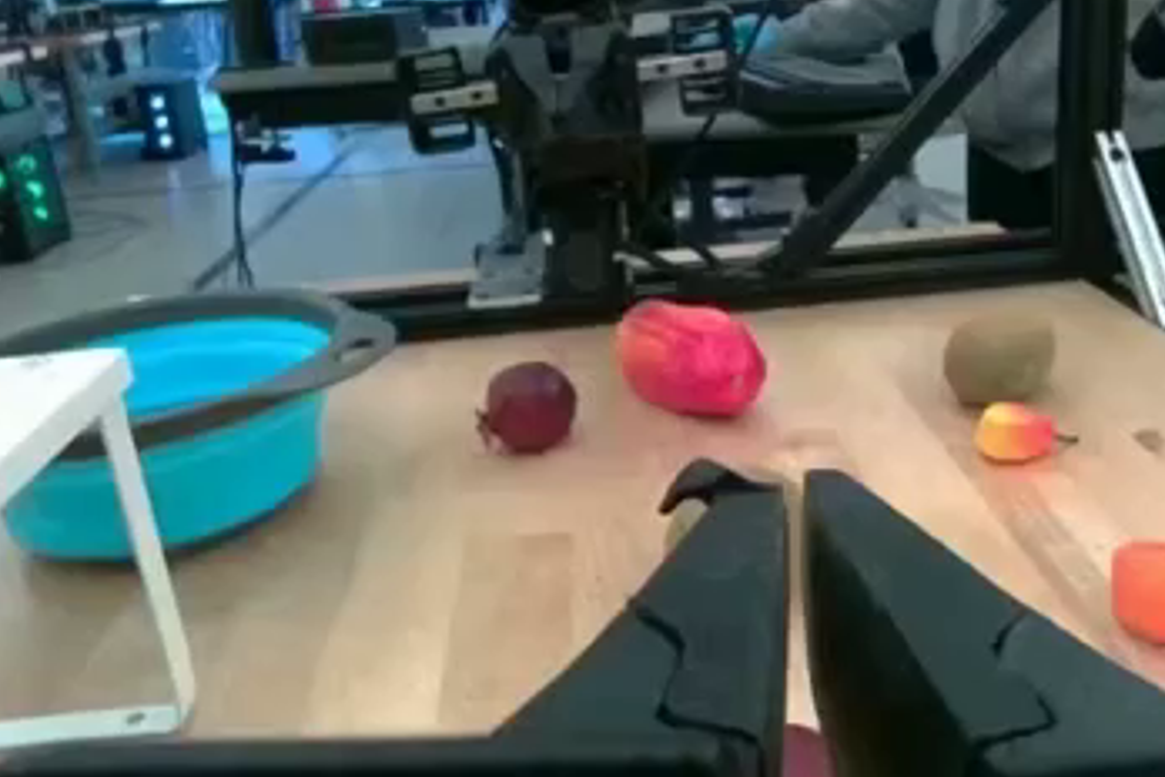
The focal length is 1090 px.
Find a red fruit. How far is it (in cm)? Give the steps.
Position in the image: (687, 346)
Opposite edges: (618, 352), (764, 368)
Apparent size = sqrt((764 - 618)^2 + (368 - 352)^2) = 147 px
True size ≈ 8.5 cm
Depth = focal length * true size / apparent size = 1090 * 8.5 / 147 = 63.0 cm
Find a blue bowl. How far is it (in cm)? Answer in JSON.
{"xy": [262, 329], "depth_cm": 59.2}
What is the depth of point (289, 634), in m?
0.43
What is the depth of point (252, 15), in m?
1.25
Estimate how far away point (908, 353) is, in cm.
67.0
